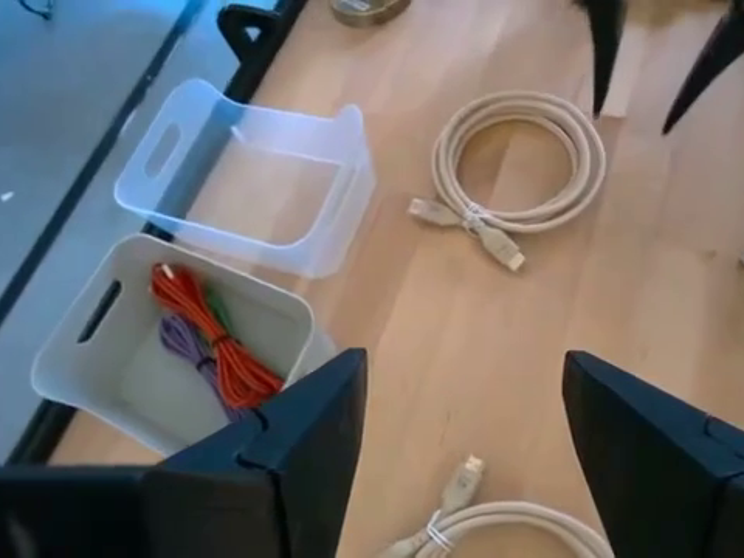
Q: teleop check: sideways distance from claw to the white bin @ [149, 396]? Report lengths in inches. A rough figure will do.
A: Left by 9 inches.
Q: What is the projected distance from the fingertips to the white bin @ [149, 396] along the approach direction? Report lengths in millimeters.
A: About 273 millimeters.
